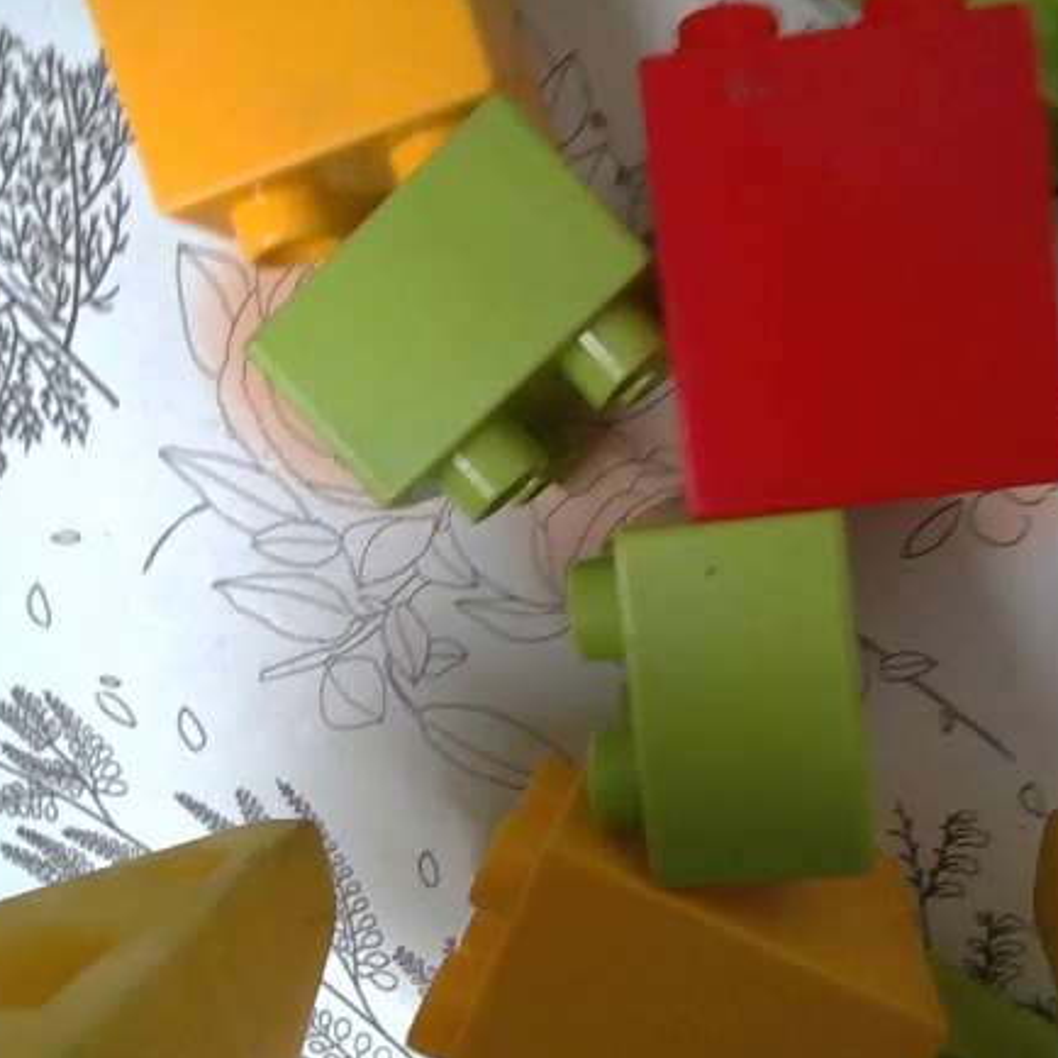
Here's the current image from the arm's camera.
In the image, which direction should the red brick at column 861, row 279 be nudged to increase its distance from the orange lego at column 691, row 995, right or left?
[A] left
[B] right
[B]
If a laser pointer's dot moved from the red brick at column 861, row 279 to the orange lego at column 691, row 995 on a screen displaying this picture, would it travel right or left?
[A] right
[B] left
[B]
